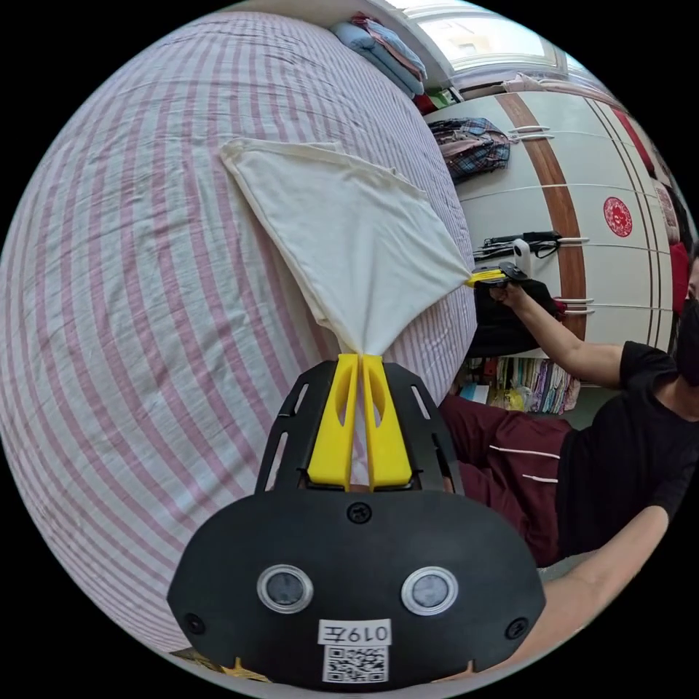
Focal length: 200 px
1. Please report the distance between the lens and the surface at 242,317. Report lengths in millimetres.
The depth of the surface at 242,317 is 235 mm.
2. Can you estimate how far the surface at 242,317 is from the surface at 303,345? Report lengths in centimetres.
As the crow flies, the surface at 303,345 to the surface at 242,317 is 10.0 cm.
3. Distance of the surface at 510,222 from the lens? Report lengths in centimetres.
The camera is separated from the surface at 510,222 by 137.0 cm.
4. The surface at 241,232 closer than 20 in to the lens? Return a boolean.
true
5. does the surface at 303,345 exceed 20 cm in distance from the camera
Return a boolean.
true
